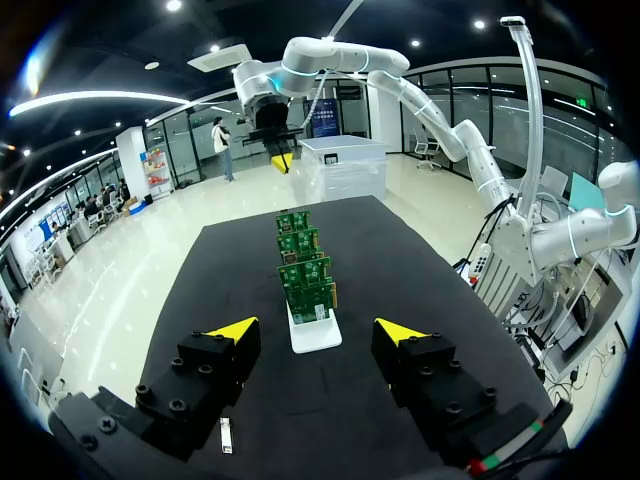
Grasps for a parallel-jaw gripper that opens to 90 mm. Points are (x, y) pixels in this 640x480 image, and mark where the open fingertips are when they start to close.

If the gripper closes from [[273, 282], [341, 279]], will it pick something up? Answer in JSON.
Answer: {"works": true}

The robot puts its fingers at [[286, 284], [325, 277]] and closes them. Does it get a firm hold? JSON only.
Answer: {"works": false, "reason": "too_narrow"}

